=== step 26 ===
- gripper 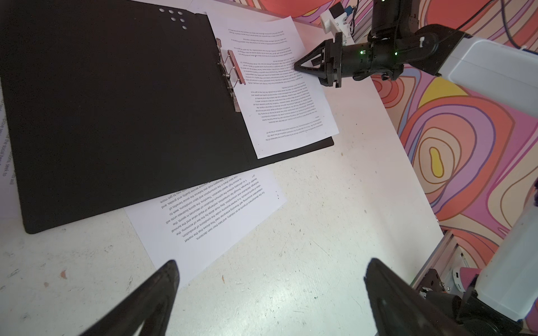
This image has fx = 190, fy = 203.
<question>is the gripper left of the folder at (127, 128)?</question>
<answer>No</answer>
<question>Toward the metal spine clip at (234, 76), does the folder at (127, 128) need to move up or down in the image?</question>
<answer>Up</answer>
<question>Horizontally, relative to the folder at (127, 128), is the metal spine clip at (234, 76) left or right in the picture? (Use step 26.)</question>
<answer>Right</answer>
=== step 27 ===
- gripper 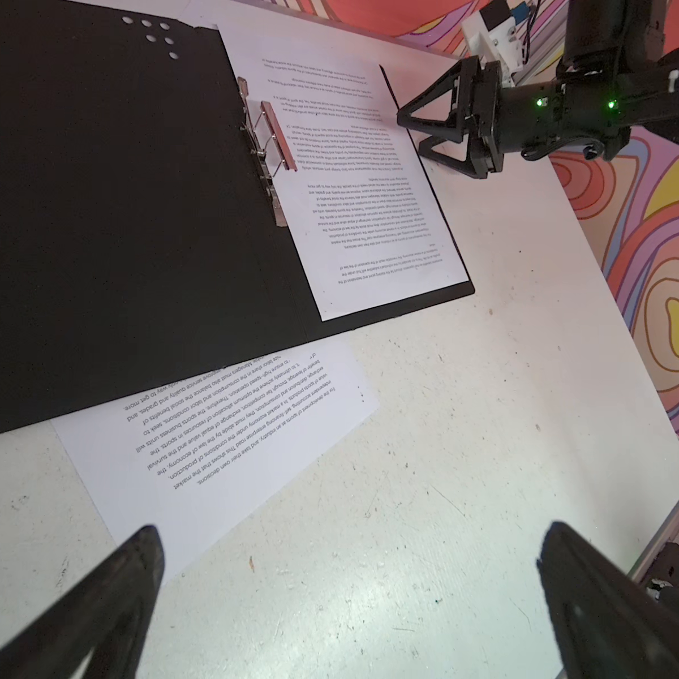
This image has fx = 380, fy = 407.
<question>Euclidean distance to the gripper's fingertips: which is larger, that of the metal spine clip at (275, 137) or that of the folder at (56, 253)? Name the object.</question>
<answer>The metal spine clip</answer>
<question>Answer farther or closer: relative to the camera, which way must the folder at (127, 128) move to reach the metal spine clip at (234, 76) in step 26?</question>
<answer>Farther</answer>
